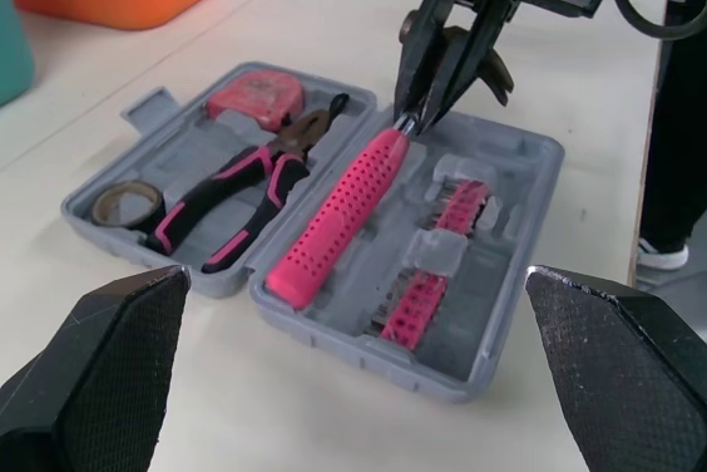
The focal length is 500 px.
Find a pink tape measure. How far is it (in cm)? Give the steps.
Pixel: (252, 97)
Endpoints: (220, 89), (302, 107)
Size in the image = sqrt((302 - 220)^2 + (107 - 89)^2) = 84 px
Physical size ≈ 6.3 cm
Depth = focal length * physical size / size in the image = 500 * 6.3 / 84 = 37.5 cm
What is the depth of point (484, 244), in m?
0.266
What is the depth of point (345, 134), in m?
0.325
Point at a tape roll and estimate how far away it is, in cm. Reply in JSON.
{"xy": [118, 203], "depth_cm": 29.7}
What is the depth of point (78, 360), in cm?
6.4
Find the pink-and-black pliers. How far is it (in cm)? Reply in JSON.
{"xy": [240, 186], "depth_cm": 30.5}
